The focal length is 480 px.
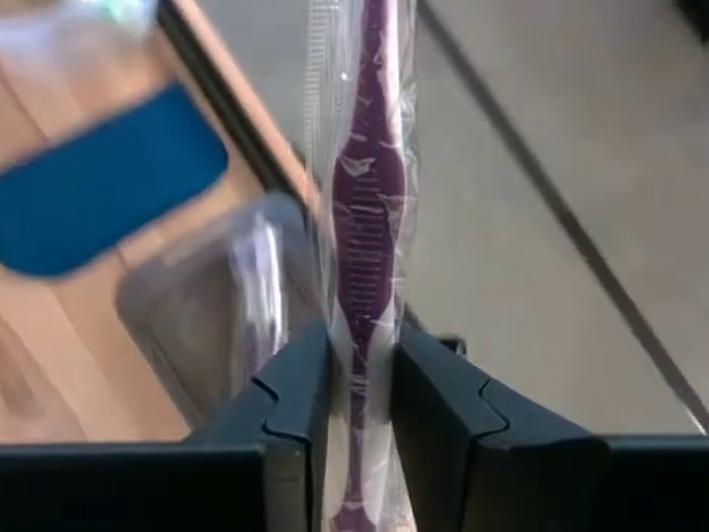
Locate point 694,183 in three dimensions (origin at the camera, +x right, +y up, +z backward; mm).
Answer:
(1271, 307, -1878)

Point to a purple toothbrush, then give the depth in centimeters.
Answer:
(367,192), 8.5 centimeters

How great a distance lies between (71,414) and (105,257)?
0.117 meters

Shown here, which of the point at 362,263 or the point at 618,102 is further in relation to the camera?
the point at 618,102

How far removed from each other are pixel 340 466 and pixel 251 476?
2.71 inches

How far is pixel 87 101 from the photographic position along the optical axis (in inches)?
14.98

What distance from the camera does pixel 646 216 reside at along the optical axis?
175.7 centimetres

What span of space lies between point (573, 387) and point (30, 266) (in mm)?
1496

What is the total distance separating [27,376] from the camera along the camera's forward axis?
1.067 ft

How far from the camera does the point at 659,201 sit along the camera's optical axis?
5.895 feet

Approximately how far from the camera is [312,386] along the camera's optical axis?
2.86 inches

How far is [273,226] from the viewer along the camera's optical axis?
1.095 feet

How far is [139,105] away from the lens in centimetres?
39.3

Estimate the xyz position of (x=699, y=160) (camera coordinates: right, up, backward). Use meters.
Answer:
(1.314, 0.404, -1.918)

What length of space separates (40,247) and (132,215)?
7.0 centimetres

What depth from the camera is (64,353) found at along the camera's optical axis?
336 mm

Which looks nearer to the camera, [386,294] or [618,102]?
[386,294]

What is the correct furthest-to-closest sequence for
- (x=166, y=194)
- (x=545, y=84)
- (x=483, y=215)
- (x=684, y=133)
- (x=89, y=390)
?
(x=684, y=133) > (x=545, y=84) > (x=483, y=215) > (x=166, y=194) > (x=89, y=390)
